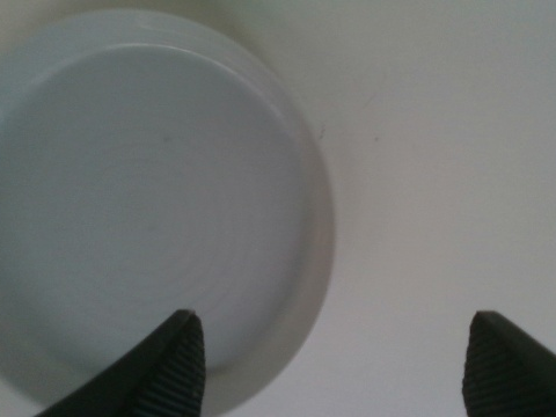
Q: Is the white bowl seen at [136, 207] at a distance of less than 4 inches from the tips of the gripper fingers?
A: no
